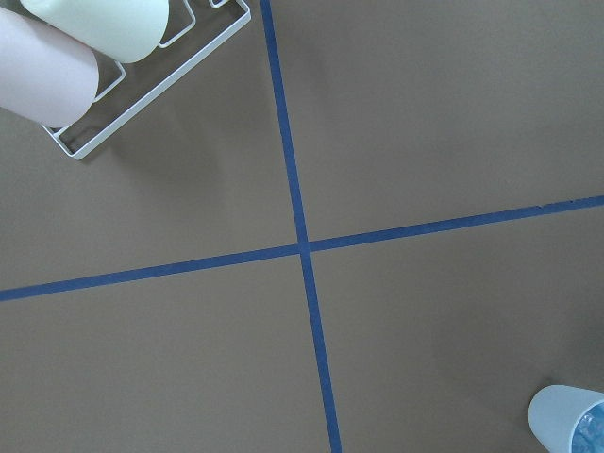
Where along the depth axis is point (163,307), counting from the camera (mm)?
417 mm

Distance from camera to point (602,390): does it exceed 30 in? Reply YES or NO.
NO

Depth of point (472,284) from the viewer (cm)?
41.9 cm

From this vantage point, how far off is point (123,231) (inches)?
16.7 in

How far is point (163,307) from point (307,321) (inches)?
5.4 in

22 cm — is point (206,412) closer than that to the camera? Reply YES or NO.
NO

